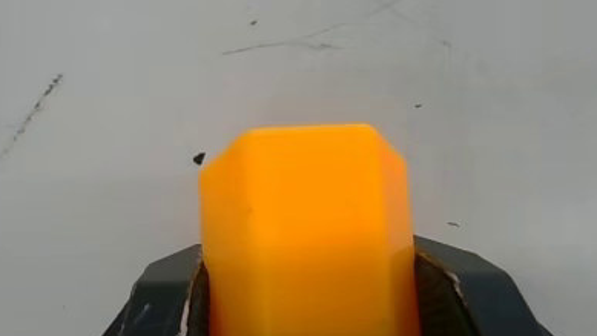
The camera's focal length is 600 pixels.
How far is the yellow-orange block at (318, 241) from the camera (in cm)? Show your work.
True span ≈ 3.0 cm
Opposite edges: (202, 249), (412, 236)
Span in the image = √((412 - 202)² + (249 - 236)²) = 210 px
Depth = focal length · true span / span in the image = 600 · 3.0 / 210 = 8.6 cm
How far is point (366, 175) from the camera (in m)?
0.083
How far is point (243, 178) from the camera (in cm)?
8.4
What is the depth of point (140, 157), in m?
0.108
